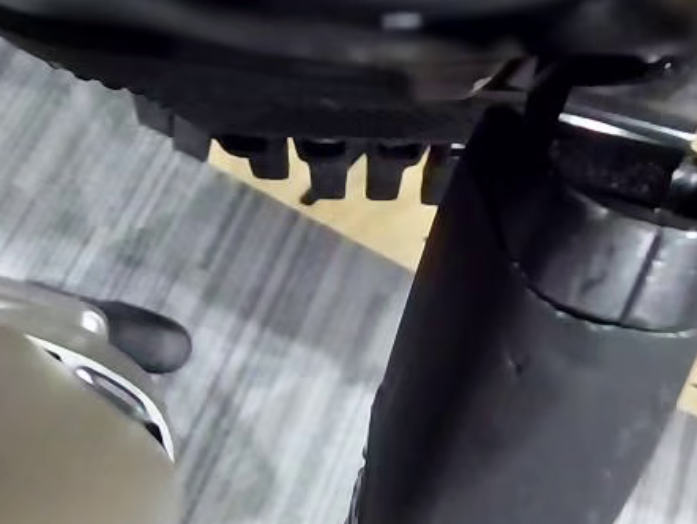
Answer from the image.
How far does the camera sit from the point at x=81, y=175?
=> About 563 millimeters.
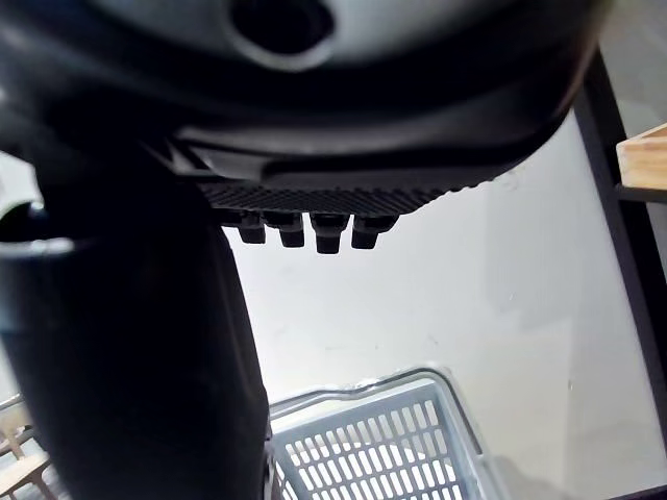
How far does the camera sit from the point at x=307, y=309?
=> About 721 millimeters.
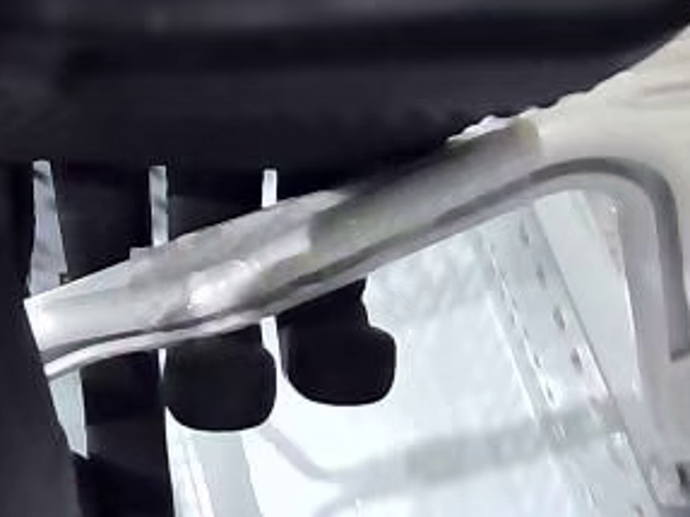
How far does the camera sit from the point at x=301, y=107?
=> About 60 millimeters.
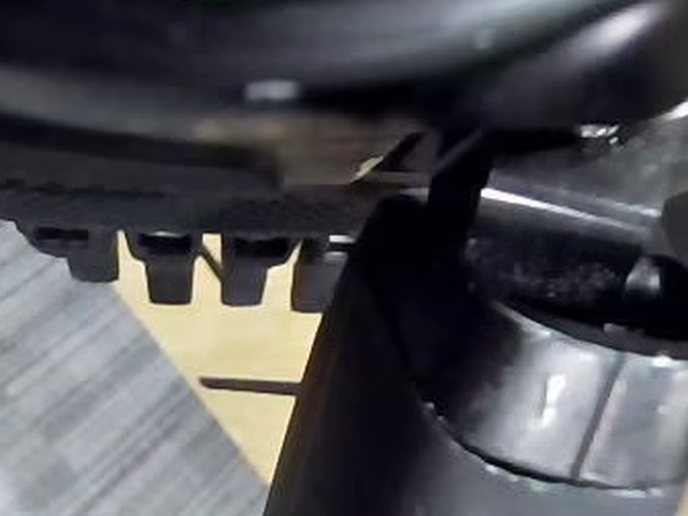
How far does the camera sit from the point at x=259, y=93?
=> About 49 millimeters.
